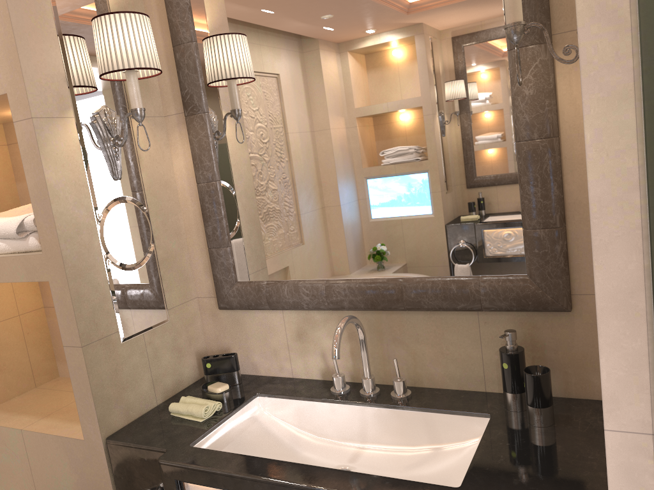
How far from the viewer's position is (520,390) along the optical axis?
1450 mm

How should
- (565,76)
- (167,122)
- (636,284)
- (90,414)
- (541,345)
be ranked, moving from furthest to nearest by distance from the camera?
1. (167,122)
2. (90,414)
3. (541,345)
4. (565,76)
5. (636,284)

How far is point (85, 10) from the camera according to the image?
166cm

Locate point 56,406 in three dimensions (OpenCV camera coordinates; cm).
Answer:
(-94, 56, 197)

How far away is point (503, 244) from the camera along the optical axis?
1.48 metres

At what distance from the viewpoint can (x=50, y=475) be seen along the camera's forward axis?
1797 mm

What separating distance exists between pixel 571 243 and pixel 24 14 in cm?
154

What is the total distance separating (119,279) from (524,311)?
1.17m

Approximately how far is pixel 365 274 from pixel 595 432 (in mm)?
717

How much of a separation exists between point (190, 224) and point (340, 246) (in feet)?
1.93

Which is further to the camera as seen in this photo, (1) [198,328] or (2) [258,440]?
(1) [198,328]

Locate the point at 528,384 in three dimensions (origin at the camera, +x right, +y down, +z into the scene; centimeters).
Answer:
(49, 34, 137)

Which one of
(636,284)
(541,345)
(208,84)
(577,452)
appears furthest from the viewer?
(208,84)

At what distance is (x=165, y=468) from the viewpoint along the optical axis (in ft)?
4.82

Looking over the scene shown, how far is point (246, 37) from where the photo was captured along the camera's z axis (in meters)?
1.70

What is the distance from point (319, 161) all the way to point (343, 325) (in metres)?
0.49

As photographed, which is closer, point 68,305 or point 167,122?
point 68,305

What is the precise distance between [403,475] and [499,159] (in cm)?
85

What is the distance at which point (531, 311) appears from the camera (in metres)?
1.48

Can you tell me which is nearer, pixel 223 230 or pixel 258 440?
pixel 258 440

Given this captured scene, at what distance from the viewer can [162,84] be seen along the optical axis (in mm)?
1904

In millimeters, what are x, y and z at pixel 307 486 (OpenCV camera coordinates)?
(-43, 539, 1264)

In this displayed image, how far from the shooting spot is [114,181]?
5.65 feet
